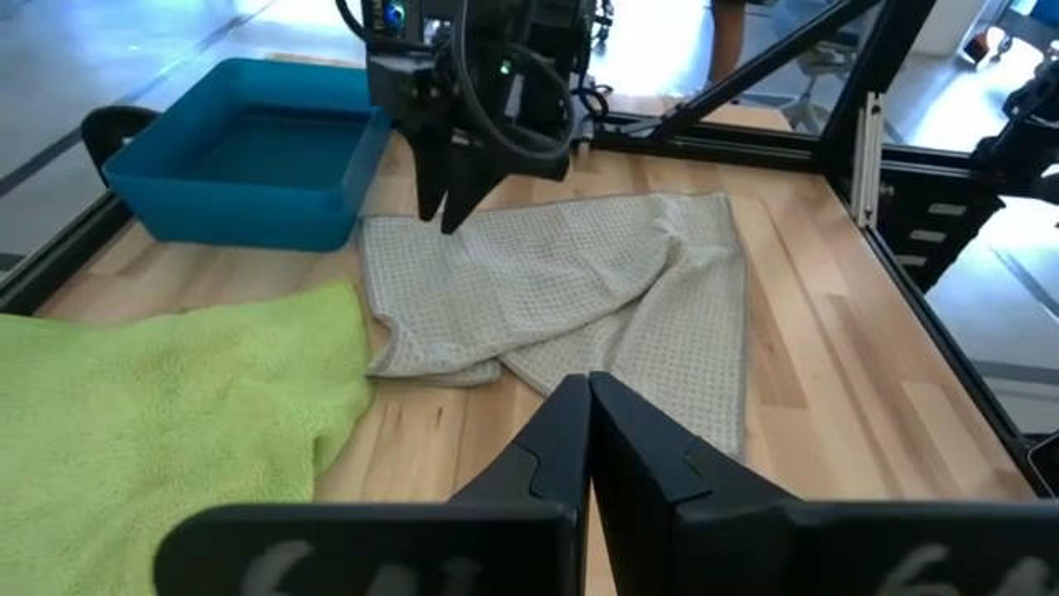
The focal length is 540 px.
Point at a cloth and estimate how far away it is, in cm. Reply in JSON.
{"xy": [579, 287], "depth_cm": 46.7}
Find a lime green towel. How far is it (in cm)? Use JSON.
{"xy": [177, 414], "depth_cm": 34.2}
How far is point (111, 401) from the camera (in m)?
0.34
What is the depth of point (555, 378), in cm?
39.7
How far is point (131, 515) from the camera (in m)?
0.29
